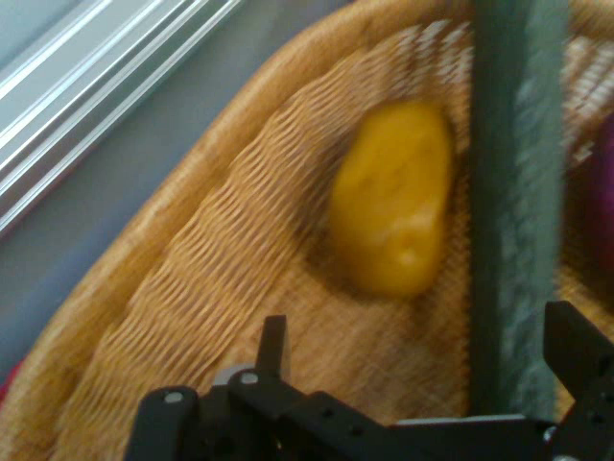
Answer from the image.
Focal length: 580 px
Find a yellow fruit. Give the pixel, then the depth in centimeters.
[394, 210], 23.9 cm
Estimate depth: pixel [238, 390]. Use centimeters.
12.4
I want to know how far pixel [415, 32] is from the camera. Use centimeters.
27.6
